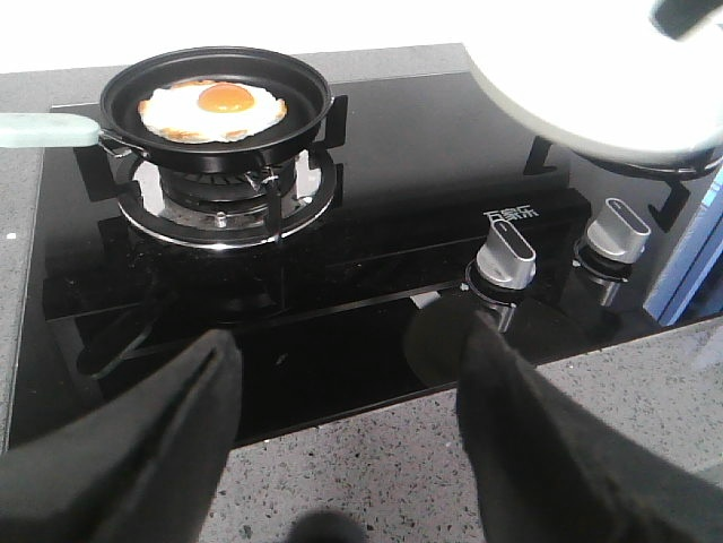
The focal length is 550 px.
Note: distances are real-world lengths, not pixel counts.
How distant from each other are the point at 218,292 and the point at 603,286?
0.894ft

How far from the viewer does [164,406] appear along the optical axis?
0.274 feet

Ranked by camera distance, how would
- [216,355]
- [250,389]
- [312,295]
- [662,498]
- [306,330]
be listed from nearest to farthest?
[662,498], [216,355], [250,389], [306,330], [312,295]

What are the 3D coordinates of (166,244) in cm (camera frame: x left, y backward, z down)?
(14.3, -40.7, -0.1)

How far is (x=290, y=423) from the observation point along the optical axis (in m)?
0.306

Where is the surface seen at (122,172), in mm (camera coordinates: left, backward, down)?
(189, -439, -58)

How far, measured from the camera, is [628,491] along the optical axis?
0.066 metres

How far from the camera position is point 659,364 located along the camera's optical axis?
13.97 inches

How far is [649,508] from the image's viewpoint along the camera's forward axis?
6.3 cm

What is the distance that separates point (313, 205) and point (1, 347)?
22.7 centimetres

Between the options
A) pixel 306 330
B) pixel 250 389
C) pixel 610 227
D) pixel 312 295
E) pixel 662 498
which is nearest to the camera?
pixel 662 498

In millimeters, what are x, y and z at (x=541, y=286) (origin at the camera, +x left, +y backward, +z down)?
(-128, -398, 29)

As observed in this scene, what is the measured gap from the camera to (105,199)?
16.50 inches

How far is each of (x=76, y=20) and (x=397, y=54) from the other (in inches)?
14.62

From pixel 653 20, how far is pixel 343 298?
0.944 feet

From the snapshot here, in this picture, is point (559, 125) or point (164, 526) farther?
point (559, 125)

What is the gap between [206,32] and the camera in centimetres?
64.5

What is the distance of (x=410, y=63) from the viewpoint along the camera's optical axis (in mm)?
702

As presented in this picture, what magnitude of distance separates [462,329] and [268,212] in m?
0.159

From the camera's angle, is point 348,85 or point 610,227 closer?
point 610,227

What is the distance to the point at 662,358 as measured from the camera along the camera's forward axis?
359 millimetres

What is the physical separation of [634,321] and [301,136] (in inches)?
10.20

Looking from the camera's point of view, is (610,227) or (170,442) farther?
(610,227)
